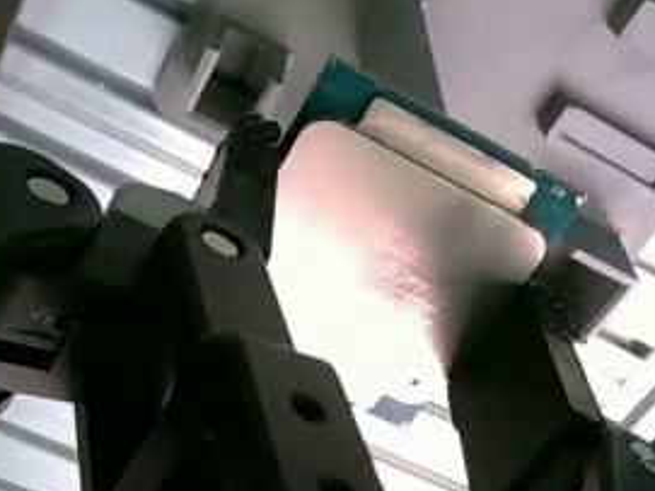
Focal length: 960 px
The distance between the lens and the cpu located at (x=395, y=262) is 15.0 cm.
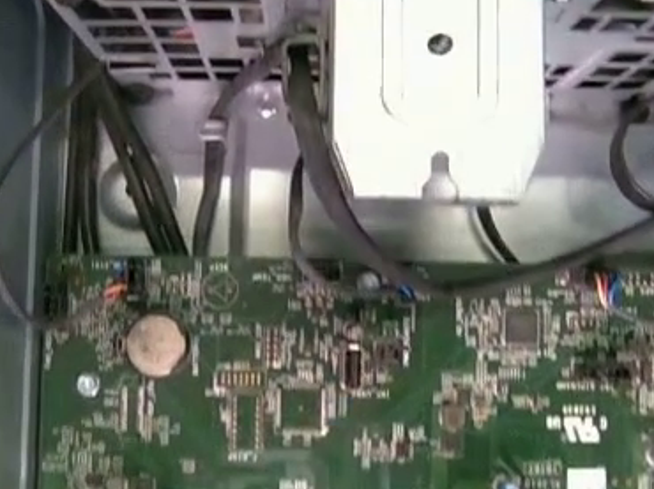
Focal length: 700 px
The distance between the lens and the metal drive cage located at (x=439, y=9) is 16.2 cm.
